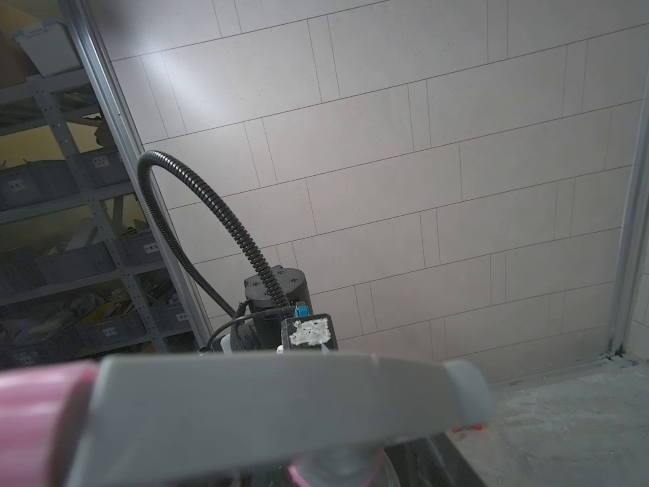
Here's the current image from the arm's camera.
What depth does the camera see the spot at pixel (152, 20) at?
(1) 51.2 centimetres
(2) 25.2 centimetres
(1) 51.2 centimetres

depth from camera for the spot at pixel (542, 194)
(1) 119.0 centimetres
(2) 58.8 centimetres
(2) 58.8 centimetres

Say the depth of the spot at pixel (536, 167).
(1) 34.3 centimetres
(2) 57.4 centimetres
(2) 57.4 centimetres

Depth estimate for the spot at pixel (363, 37), please.
(1) 51.8 centimetres
(2) 106.6 centimetres
(3) 219.3 centimetres
(1) 51.8 centimetres

Work out which of the spot at pixel (529, 69) and the spot at pixel (579, 272) is closer to the camera.
(1) the spot at pixel (579, 272)
(2) the spot at pixel (529, 69)
(2) the spot at pixel (529, 69)

i need the depth for the spot at pixel (493, 185)
(1) 58.5 centimetres
(2) 12.2 centimetres
(3) 26.7 centimetres
(4) 128.2 centimetres
(1) 58.5 centimetres

